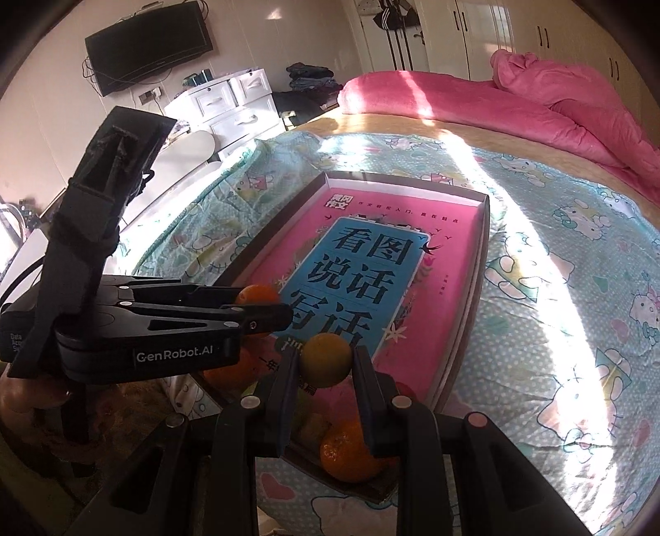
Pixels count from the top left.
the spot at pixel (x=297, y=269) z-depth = 26.4 centimeters.
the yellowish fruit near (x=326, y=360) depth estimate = 11.6 centimeters.
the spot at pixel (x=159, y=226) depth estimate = 45.9 centimeters.
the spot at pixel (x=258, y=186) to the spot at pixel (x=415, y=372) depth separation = 24.8 centimeters.
